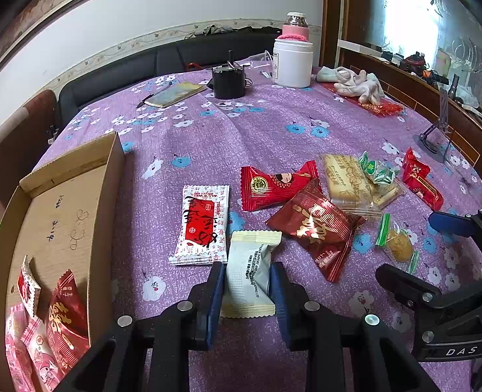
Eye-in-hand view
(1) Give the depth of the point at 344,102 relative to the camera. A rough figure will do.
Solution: 0.33 m
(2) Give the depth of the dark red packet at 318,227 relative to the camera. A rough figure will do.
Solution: 0.12 m
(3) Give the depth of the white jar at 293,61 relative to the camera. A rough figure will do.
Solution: 0.33 m
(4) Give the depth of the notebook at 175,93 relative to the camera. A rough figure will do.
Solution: 0.36 m
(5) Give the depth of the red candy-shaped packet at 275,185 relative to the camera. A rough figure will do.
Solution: 0.15 m
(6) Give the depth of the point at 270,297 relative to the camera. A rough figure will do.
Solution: 0.10 m
